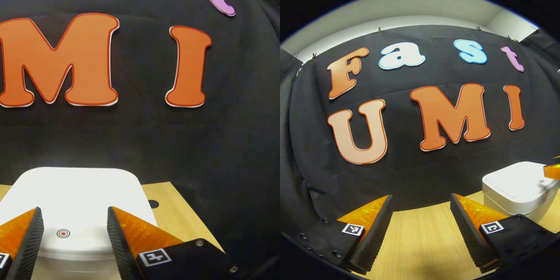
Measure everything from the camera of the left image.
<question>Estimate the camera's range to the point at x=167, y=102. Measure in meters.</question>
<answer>I'd estimate 0.537 m.</answer>
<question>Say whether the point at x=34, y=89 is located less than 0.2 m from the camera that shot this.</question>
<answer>no</answer>
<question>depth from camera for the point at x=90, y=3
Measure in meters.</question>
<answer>Roughly 0.329 m.</answer>
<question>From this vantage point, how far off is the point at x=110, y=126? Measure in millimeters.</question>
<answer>528 mm.</answer>
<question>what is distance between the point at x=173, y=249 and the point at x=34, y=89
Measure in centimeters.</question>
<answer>approx 49.3 cm</answer>
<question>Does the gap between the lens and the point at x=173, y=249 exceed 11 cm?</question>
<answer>no</answer>
